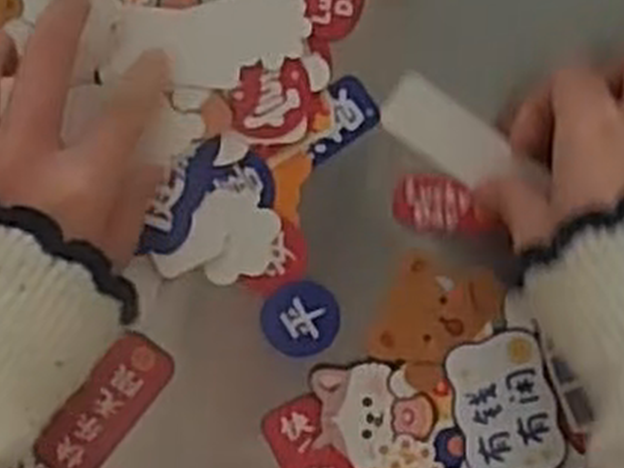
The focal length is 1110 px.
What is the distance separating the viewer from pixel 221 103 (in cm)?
41.0

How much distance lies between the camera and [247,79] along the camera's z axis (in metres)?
0.409

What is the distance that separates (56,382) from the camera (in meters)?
0.334

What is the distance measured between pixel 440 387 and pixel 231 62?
144mm

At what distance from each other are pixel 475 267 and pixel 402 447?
0.073 m

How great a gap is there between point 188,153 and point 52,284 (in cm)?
9.8

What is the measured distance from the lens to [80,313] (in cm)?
33.7

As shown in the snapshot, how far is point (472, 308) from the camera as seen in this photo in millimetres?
424

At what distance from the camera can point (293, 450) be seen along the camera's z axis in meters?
0.423

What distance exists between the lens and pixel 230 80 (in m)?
0.409

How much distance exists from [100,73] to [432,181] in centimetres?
13.0

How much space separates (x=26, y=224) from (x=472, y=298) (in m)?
0.176

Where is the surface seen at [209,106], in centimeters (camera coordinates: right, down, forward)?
(-3.8, -4.7, 40.9)

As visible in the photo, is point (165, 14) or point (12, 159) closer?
point (12, 159)

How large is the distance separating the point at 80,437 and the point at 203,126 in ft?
0.418

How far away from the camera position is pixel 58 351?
0.333 m

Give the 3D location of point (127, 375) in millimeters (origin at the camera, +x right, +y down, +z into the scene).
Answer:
(-70, 54, 419)

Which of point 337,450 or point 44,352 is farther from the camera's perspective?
point 337,450

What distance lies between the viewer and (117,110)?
0.366m

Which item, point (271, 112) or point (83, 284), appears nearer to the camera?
point (83, 284)

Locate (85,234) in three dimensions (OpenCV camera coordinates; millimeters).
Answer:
(-71, 0, 345)
